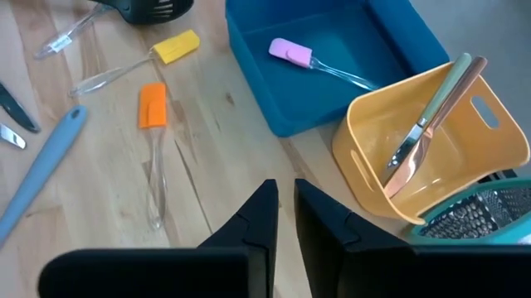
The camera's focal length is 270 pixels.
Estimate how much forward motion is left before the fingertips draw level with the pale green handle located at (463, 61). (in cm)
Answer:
Around 24.2 centimeters to go.
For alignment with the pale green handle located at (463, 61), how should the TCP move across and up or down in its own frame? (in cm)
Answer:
22.9 centimeters to the right and 3.9 centimeters up, roughly.
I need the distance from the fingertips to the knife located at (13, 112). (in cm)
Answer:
The gap is 35.6 centimeters.
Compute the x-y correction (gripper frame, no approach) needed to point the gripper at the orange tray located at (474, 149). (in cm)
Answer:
The sideways and vertical offset from the gripper's axis to the orange tray located at (474, 149) is 27.1 centimeters to the right and 7.3 centimeters down.
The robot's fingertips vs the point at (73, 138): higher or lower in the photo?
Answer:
In the photo, the robot's fingertips appear lower than the point at (73, 138).
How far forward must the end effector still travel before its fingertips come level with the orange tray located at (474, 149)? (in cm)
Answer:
Something like 23.8 centimeters.
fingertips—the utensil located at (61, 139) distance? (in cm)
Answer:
I estimate 29.9 centimeters.
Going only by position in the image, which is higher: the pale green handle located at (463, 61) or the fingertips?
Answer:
The pale green handle located at (463, 61) is higher in the image.
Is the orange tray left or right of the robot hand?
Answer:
The orange tray? right.
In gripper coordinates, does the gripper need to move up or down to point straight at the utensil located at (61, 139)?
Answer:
For pointing at the utensil located at (61, 139), the required vertical shift in the end effector's frame is down.
